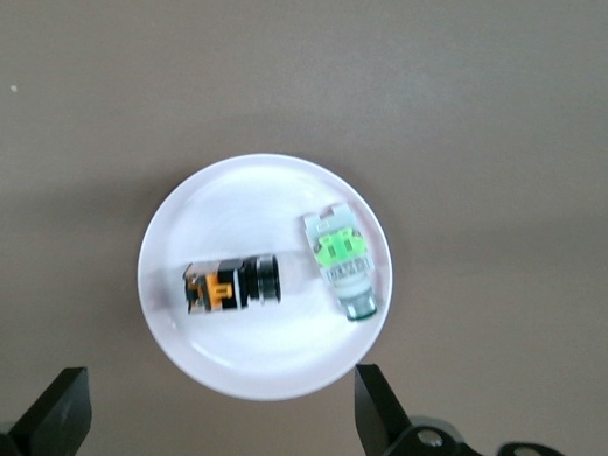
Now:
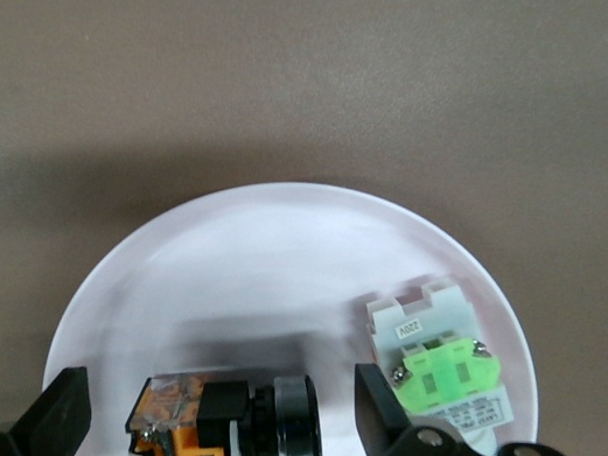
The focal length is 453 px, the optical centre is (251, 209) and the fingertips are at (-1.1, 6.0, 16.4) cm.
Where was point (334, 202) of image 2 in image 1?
[286, 165]
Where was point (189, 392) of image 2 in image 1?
[213, 264]
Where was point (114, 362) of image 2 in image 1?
[172, 257]
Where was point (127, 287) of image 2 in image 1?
[178, 216]
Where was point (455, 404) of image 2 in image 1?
[345, 261]
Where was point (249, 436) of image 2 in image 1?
[243, 278]
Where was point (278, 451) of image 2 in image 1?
[258, 290]
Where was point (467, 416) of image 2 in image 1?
[351, 267]
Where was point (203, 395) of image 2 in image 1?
[220, 264]
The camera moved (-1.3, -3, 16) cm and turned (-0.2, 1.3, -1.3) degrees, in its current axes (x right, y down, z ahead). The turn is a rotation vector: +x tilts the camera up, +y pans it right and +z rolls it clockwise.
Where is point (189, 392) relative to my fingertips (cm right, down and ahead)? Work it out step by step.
In image 1: (213, 264)
Lens distortion: small
Without the rotation = (213, 264) rotated by (0.2, -1.3, 1.3) degrees = (201, 262)
Disparity in y = 262 - 392 = -130 px
Pixels from centre = 262 - 209 = 53 px
Depth = (focal length * move down - pixels from centre * move ahead) / disparity = (453 * (-3) - 53 * 16) / (-130) = (-1359 - 848) / (-130) = -2207 / (-130) = 17.0 cm
Right of the camera = (x - centre x) * depth / focal length = (189 - 251) * 17.0 / 453 = -2.3 cm
Down from the camera = (y - centre y) * depth / focal length = (392 - 209) * 17.0 / 453 = 6.9 cm
From the fingertips = (right, down, depth) - fingertips = (-2.3, 6.9, 17.0) - (-1.1, 6.0, 16.4) = (-1.2, 0.9, 0.6) cm
Between the fingers? maybe
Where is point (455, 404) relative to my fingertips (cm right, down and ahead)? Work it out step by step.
In image 1: (345, 261)
Lens distortion: small
Without the rotation = (345, 261) rotated by (0.2, -1.3, 1.3) degrees = (333, 261)
Disparity in y = 261 - 404 = -143 px
Pixels from centre = 261 - 209 = 52 px
Depth = (focal length * move down - pixels from centre * move ahead) / disparity = (453 * (-3) - 52 * 16) / (-143) = (-1359 - 832) / (-143) = -2191 / (-143) = 15.3 cm
Right of the camera ≈ 7.0 cm
Down from the camera ≈ 6.7 cm
From the fingertips = (right, down, depth) - fingertips = (7.0, 6.7, 15.3) - (-1.1, 6.0, 16.4) = (8.1, 0.7, -1.1) cm
Between the fingers? no
